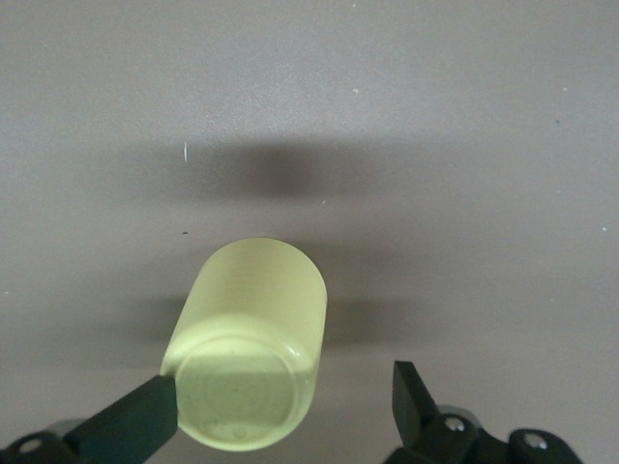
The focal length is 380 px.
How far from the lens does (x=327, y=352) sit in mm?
226

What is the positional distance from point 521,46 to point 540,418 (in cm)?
22.7

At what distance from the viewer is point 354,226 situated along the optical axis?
0.688ft

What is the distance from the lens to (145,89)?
190 millimetres

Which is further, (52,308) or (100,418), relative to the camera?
(52,308)

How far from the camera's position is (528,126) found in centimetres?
20.1

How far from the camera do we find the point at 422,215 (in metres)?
0.210

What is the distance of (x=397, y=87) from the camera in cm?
19.4

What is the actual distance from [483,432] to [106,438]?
105 millimetres

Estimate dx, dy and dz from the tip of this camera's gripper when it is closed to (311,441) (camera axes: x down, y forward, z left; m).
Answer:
(0.074, 0.076, -0.011)

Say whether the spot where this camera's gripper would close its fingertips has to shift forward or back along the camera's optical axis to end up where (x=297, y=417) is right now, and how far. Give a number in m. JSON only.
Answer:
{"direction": "back", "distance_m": 0.024}

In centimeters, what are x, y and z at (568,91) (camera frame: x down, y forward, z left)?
(-7.6, 19.8, -13.7)

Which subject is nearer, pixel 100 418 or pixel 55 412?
pixel 100 418

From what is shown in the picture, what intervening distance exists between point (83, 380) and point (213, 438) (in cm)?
13.3

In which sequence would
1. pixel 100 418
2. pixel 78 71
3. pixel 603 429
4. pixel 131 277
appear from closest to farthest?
pixel 100 418
pixel 78 71
pixel 131 277
pixel 603 429

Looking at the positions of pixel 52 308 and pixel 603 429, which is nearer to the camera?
pixel 52 308

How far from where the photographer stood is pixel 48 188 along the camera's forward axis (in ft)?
0.653

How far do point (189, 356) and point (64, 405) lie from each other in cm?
15.6

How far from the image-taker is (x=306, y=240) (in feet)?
0.691

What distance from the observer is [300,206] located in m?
0.206

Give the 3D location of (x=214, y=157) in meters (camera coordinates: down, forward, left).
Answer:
(-0.041, 0.199, 0.052)

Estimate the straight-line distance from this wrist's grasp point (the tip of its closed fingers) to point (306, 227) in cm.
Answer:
7.8

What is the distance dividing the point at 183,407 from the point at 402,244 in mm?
138

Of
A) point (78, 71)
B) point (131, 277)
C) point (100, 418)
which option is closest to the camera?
point (100, 418)

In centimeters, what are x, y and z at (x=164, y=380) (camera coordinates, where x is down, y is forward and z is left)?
(5.5, 13.8, 5.5)

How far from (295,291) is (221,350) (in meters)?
0.046

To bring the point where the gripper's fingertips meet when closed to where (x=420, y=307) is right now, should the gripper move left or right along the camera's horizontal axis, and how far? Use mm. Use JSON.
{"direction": "right", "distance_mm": 75}
